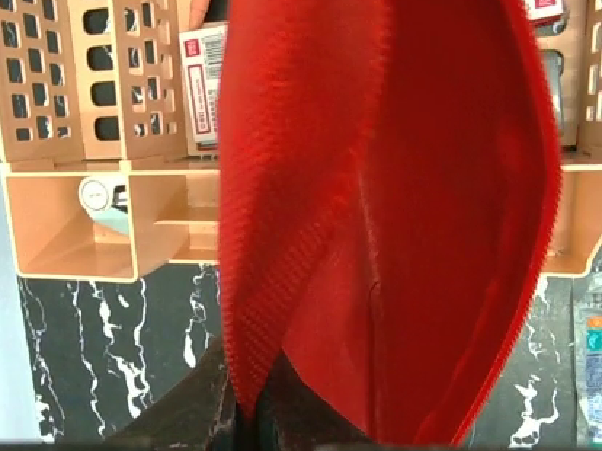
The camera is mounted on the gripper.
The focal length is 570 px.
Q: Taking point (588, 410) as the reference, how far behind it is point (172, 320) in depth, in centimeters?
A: I'd say 6.1 centimetres.
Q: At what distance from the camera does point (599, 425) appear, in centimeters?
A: The camera is 35.8 centimetres from point (599, 425).
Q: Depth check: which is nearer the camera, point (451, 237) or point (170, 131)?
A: Looks like point (451, 237).
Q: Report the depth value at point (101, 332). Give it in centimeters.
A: It's about 43.9 centimetres away.
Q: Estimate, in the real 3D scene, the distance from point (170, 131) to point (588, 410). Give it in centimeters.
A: About 31.8 centimetres apart.
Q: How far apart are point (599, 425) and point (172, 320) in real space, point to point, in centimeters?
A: My estimate is 29.4 centimetres.
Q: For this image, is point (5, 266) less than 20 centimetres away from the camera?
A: No.
